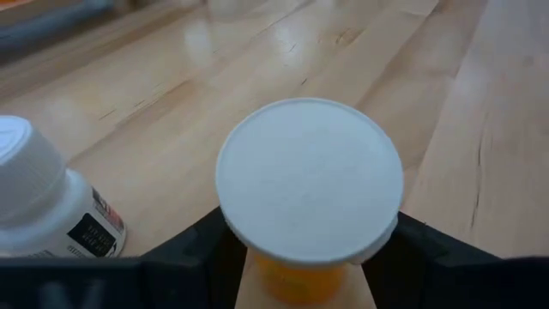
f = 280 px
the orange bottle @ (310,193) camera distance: 6 cm
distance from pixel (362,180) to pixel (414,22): 31 cm
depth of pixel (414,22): 30 cm
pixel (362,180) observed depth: 6 cm
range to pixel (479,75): 23 cm
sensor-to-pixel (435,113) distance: 19 cm
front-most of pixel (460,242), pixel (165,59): pixel (460,242)
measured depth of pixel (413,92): 21 cm
